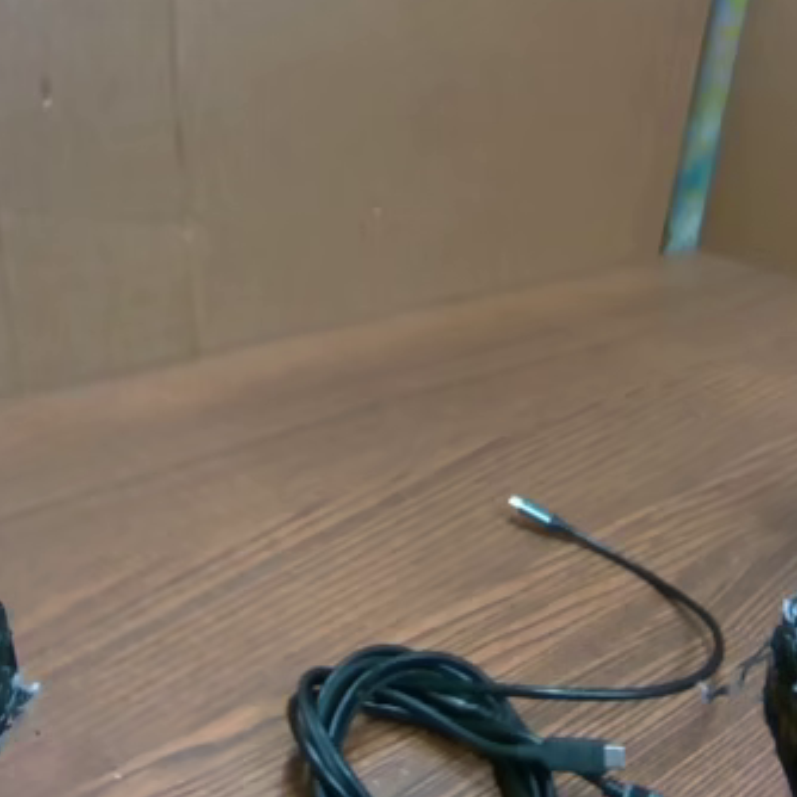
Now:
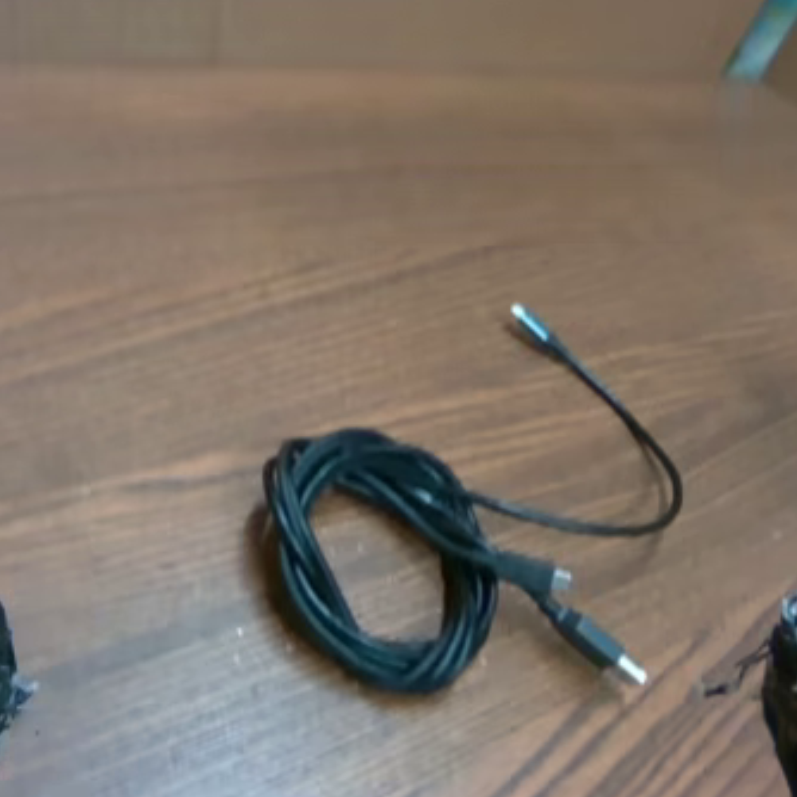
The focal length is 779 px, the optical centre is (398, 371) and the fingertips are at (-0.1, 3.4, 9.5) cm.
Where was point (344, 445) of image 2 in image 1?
[364, 664]
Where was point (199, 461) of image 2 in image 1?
[228, 720]
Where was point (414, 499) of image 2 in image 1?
[447, 706]
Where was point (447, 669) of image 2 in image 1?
out of view
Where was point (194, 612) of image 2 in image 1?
out of view
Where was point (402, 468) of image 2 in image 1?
[426, 676]
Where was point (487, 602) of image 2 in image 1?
out of view
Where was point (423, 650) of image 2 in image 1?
out of view
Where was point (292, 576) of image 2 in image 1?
out of view
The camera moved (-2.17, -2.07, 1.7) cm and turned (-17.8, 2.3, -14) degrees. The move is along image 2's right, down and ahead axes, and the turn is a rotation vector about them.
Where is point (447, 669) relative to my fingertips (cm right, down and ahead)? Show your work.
In image 1: out of view, so can't triangulate
Estimated depth ≈ 28.8 cm
Right of the camera = (x − centre x) × depth ÷ focal length = (447 − 398) × 28.8 ÷ 779 = 1.8 cm
Down from the camera = (y − centre y) × depth ÷ focal length = (669 − 371) × 28.8 ÷ 779 = 11.0 cm
From the fingertips = (right, down, depth) − fingertips = (1.8, 11.0, 28.8) − (-0.1, 3.4, 9.5) = (1.9, 7.6, 19.3) cm
Would closing now pinch that exact spot? no
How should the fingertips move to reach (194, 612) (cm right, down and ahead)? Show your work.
In image 1: out of view, so can't triangulate
Estimated depth ≈ 29.6 cm
Right of the camera = (x − centre x) × depth ÷ focal length = (194 − 398) × 29.6 ÷ 779 = -7.8 cm
Down from the camera = (y − centre y) × depth ÷ focal length = (612 − 371) × 29.6 ÷ 779 = 9.2 cm
From the fingertips = (right, down, depth) − fingertips = (-7.8, 9.2, 29.6) − (-0.1, 3.4, 9.5) = (-7.7, 5.8, 20.1) cm
Would closing now pinch that exact spot? no
